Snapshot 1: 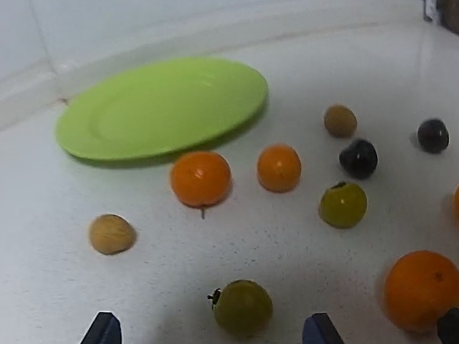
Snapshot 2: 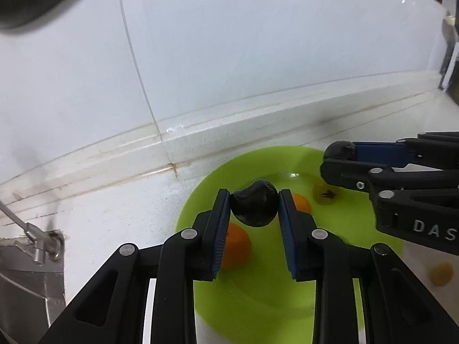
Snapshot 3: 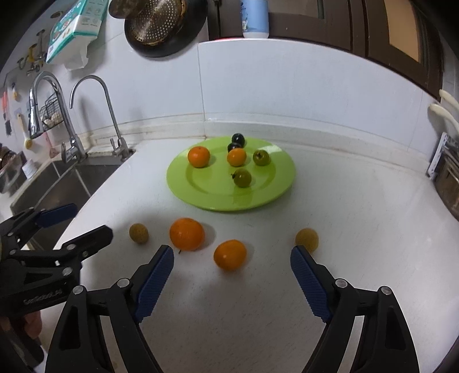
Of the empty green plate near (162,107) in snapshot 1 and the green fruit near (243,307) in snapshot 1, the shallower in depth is the green fruit.
